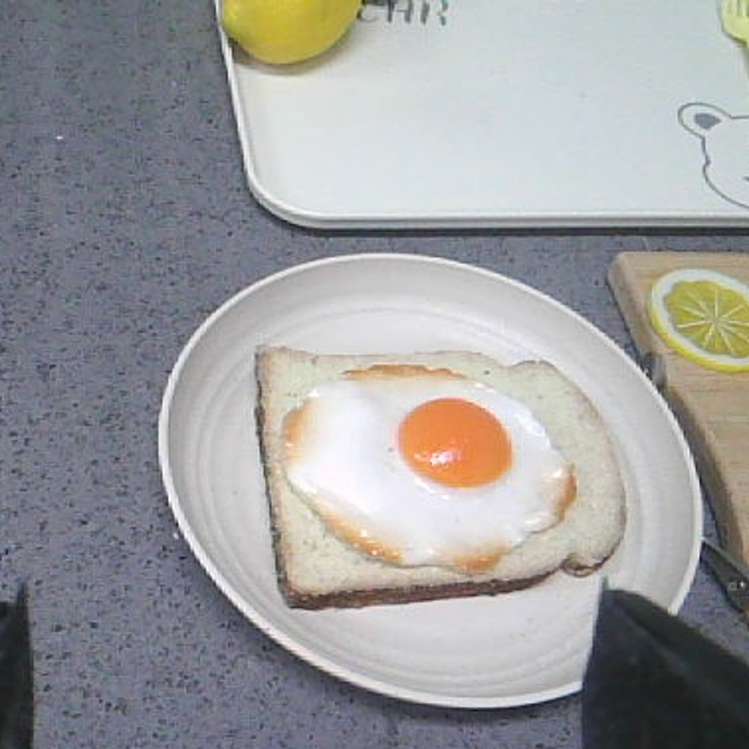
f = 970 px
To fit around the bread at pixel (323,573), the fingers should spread 13.5 cm.
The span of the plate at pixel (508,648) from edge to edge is 19.3 cm.
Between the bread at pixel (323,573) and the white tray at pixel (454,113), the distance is 30.2 cm.
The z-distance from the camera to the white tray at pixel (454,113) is 52.0 cm.
